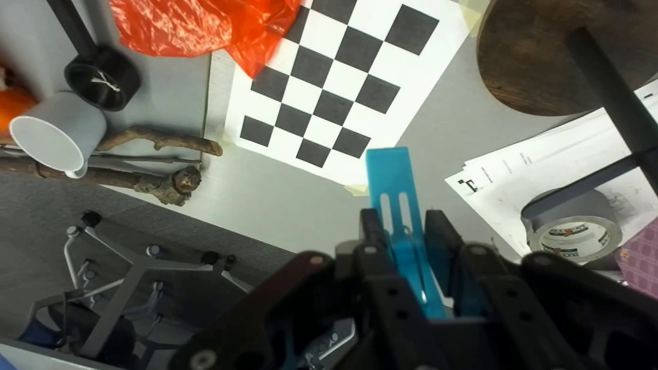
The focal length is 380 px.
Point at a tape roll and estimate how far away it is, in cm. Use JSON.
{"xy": [578, 212], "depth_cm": 45.3}
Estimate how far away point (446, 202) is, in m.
0.540
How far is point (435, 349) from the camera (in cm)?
7.6
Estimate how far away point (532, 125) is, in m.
0.426
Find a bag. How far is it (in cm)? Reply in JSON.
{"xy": [175, 26], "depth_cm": 39.5}
